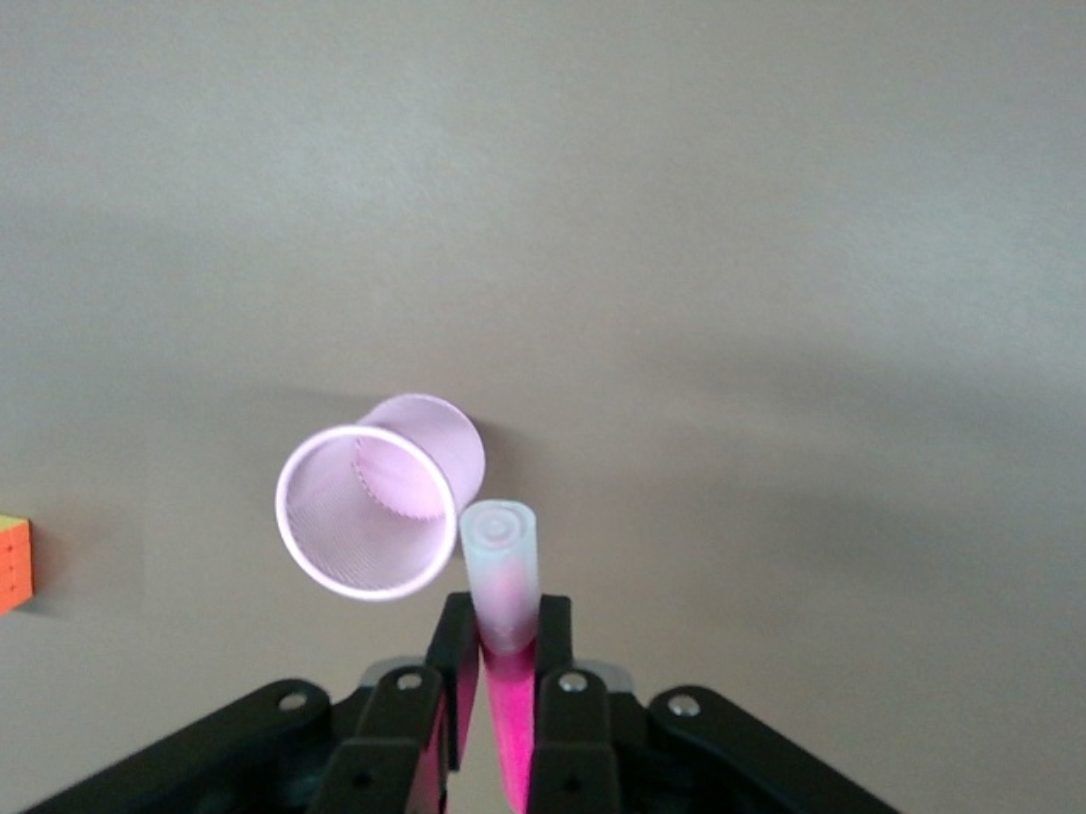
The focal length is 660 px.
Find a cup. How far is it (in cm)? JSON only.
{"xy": [370, 492], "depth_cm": 41.4}
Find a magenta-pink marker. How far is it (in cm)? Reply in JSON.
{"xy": [496, 526], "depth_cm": 13.4}
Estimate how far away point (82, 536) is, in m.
0.443
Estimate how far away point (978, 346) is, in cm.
36.8
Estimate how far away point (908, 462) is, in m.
0.386
